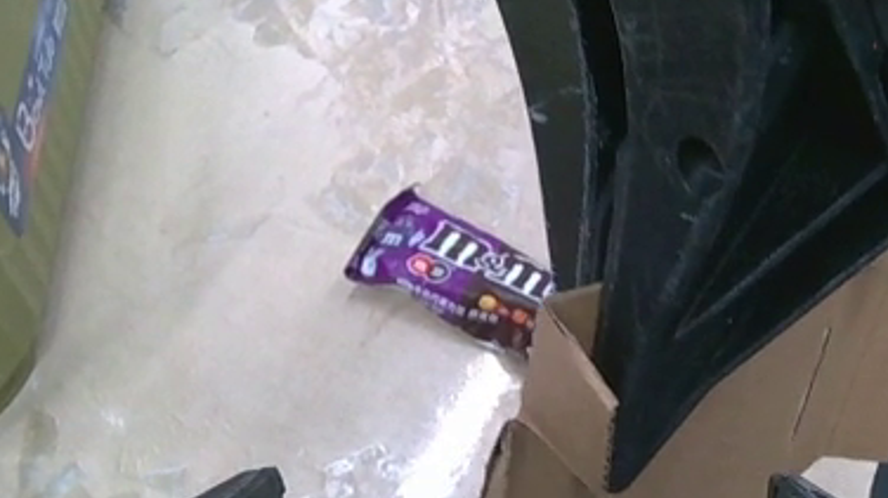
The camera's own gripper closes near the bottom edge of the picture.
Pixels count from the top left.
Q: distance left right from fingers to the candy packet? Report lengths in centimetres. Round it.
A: 5 centimetres to the left
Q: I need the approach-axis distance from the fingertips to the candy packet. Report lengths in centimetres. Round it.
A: Roughly 22 centimetres
